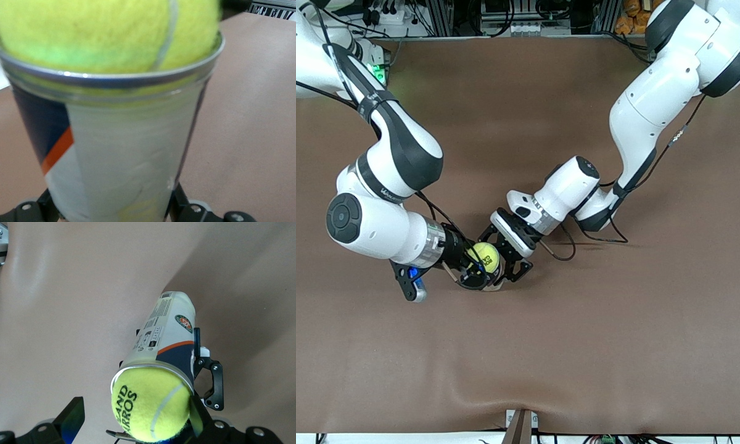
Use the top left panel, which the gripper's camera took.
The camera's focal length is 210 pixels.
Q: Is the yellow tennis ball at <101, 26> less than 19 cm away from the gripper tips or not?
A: yes
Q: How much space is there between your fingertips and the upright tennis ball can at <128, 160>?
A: 0.099 m
